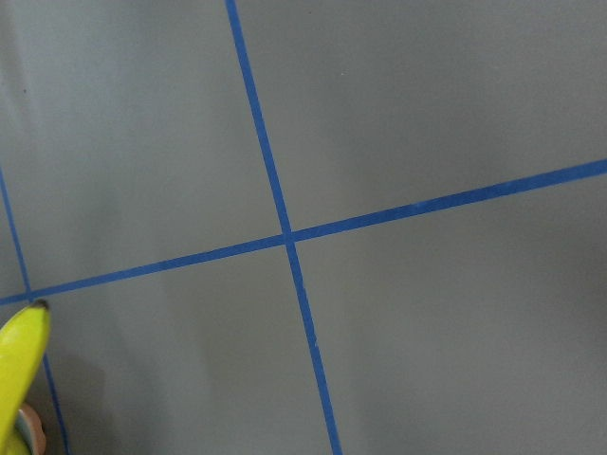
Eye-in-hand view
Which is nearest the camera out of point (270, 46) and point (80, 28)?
point (270, 46)
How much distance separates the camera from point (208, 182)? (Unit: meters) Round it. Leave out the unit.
0.45
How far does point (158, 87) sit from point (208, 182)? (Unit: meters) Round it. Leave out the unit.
0.11
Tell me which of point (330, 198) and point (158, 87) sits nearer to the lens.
point (330, 198)
